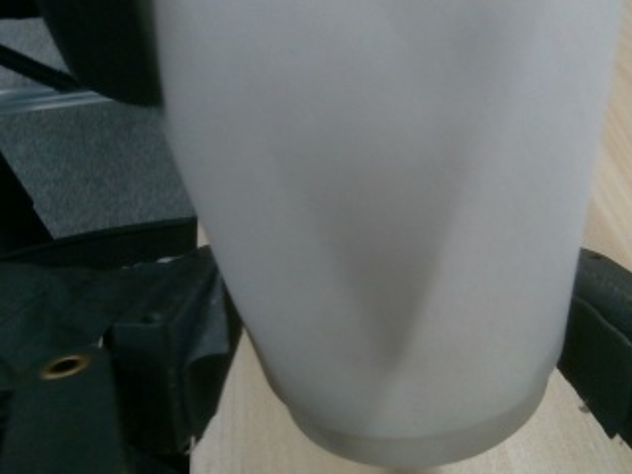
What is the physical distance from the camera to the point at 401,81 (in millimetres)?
43

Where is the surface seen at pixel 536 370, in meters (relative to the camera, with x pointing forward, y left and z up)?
(0.072, -0.039, -0.023)

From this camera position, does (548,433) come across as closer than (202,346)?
No

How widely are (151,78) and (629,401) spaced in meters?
0.09

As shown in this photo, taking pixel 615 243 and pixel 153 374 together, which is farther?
pixel 615 243

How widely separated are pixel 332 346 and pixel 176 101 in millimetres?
43

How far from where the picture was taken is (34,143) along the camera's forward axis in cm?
109.7

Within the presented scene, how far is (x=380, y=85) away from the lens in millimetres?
44

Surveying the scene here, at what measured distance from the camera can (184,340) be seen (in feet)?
0.23

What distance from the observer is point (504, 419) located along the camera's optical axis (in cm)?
7.4

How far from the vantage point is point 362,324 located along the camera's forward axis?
0.06 m

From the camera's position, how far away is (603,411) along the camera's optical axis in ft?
0.24

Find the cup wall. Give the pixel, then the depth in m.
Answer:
[386, 228], 0.052 m

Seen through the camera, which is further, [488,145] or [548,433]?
[548,433]

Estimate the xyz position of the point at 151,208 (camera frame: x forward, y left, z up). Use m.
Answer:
(0.967, 0.358, 0.063)

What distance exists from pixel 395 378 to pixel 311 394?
1.8 cm

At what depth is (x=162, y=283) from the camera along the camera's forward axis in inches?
3.12

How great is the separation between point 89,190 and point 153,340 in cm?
106.2
